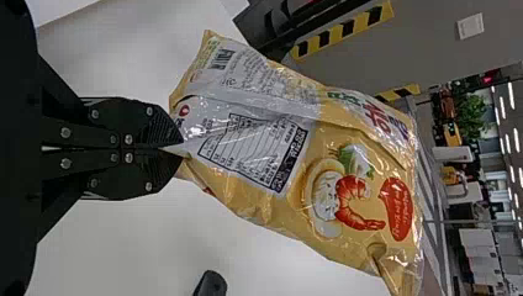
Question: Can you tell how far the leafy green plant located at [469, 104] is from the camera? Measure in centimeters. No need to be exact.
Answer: 811 centimeters

